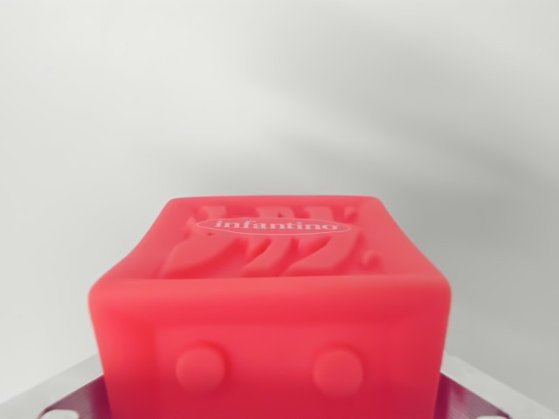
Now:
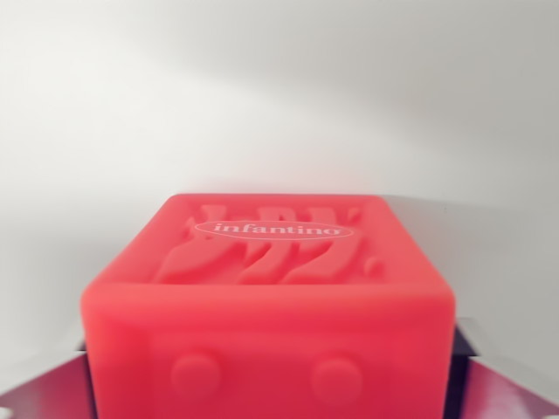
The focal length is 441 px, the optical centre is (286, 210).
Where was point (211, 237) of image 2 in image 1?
moved
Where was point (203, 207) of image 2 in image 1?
moved
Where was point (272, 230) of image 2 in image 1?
moved
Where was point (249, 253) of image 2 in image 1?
moved
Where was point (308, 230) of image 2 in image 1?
moved
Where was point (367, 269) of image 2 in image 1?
moved
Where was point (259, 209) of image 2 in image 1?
moved
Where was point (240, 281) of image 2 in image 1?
moved
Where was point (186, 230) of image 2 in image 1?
moved
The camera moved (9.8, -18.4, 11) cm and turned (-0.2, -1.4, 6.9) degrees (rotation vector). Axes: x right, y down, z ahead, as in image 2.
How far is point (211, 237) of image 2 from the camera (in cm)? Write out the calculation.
Same point in image 1: it moved, so can't triangulate
Depth: about 9.3 cm
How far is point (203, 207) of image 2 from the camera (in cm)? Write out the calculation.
Same point in image 1: it moved, so can't triangulate
Depth: about 10.9 cm
